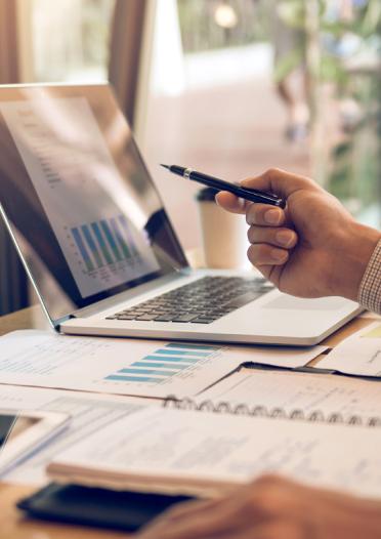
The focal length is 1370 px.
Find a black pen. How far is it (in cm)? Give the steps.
Position in the image: (226, 185)
Opposite edges: (161, 165), (285, 205)
Apparent span = sqrt((285 - 161)^2 + (205 - 165)^2) = 130 px
Actual span ≈ 13.3 cm
Distance from the camera = focal length * actual span / apparent span = 1370 * 13.3 / 130 = 140.2 cm
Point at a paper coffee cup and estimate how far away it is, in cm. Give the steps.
Position in the image: (222, 234)
Opposite edges: (203, 189), (236, 267)
Apparent span = sqrt((236 - 203)^2 + (267 - 189)^2) = 85 px
Actual span ≈ 10.5 cm
Distance from the camera = focal length * actual span / apparent span = 1370 * 10.5 / 85 = 169.2 cm
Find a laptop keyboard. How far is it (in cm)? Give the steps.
Position in the image: (199, 300)
Opposite edges: (107, 319), (272, 286)
Apparent span = sqrt((272 - 107)^2 + (319 - 286)^2) = 168 px
Actual span ≈ 18.1 cm
Distance from the camera = focal length * actual span / apparent span = 1370 * 18.1 / 168 = 147.6 cm
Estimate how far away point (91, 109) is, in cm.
162.1
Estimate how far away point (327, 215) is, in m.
1.36
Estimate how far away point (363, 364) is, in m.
1.24
